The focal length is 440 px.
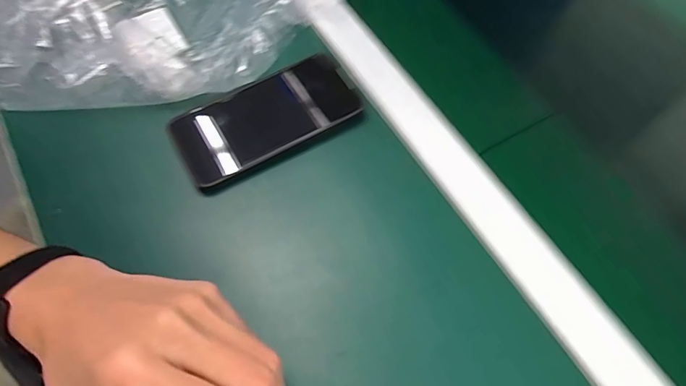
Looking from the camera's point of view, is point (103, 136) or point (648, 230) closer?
point (103, 136)

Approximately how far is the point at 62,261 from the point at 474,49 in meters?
1.538

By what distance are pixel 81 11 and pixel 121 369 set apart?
14.19 inches

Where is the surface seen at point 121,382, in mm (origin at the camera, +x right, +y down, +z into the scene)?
(-92, 79, 185)

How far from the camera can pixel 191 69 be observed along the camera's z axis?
0.413 metres

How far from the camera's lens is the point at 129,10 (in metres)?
0.449

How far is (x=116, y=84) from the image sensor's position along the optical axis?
398 millimetres

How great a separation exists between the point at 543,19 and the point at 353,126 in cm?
132.6

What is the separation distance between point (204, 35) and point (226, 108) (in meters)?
0.090

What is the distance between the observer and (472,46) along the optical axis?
60.51 inches

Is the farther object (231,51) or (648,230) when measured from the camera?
(648,230)

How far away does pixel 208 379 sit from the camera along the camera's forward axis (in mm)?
197

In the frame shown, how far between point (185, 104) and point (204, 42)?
0.239 ft

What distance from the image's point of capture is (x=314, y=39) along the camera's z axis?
43.9 cm

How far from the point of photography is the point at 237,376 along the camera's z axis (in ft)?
0.664

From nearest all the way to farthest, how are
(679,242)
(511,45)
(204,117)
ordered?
(204,117), (679,242), (511,45)

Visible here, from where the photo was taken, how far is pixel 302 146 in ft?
1.262

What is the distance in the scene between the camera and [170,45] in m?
0.426

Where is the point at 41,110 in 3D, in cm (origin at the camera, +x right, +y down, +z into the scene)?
(-27.2, -7.4, 40.0)

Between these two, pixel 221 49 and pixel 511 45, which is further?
pixel 511 45

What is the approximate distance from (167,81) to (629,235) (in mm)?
777

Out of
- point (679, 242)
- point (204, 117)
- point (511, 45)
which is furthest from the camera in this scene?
point (511, 45)

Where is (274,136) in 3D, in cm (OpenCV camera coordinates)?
(-6.4, -5.3, 41.7)
